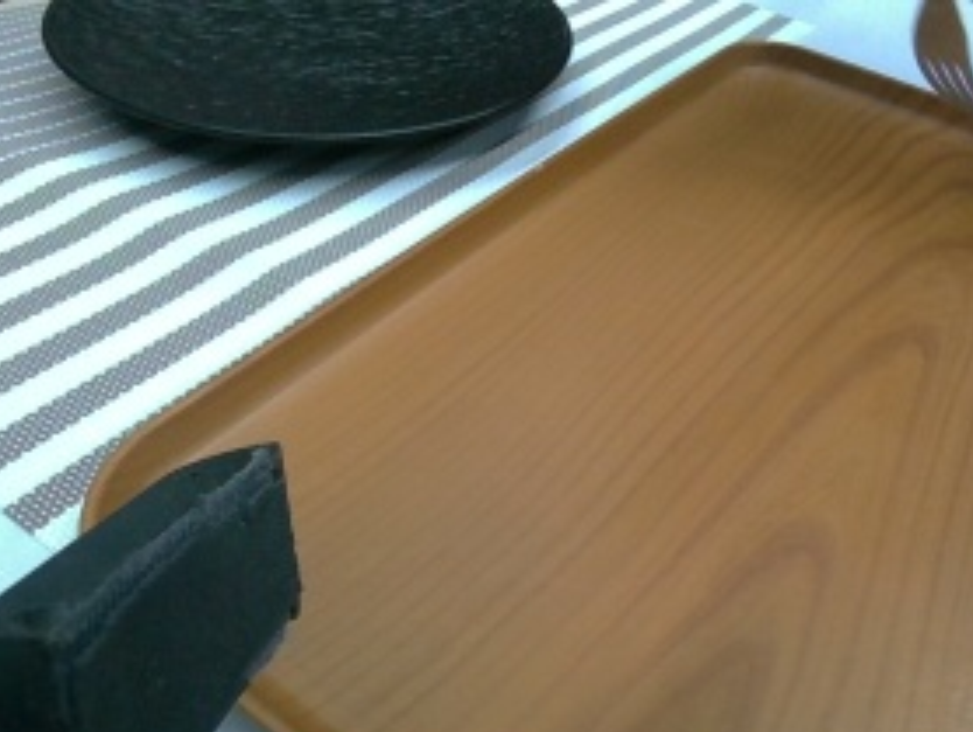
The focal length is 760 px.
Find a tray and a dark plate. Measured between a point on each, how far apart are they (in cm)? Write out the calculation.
Tray: at (673, 422), depth ≈ 21.3 cm
Dark plate: at (278, 71), depth ≈ 31.6 cm
Offset in the image plane ≈ 21.3 cm
Depth offset = 31.6 - 21.3 = 10.3 cm
Total distance = √(offset in the image plane² + depth offset²) = √(21.3² + 10.3²) = 23.7 cm
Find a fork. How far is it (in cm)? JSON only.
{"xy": [953, 57], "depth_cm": 39.0}
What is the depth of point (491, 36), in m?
0.35
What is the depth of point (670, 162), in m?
0.31
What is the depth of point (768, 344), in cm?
24.0
